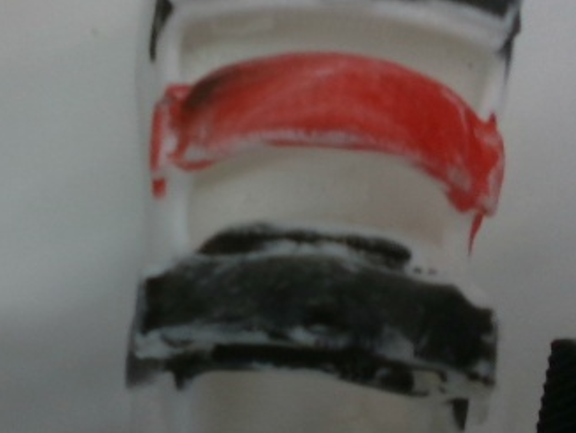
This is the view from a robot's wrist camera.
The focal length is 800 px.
Query: How far am I from the shoe located at (325, 209), measured at the fingertips (centimetres)? Round it.
Result: 3 centimetres
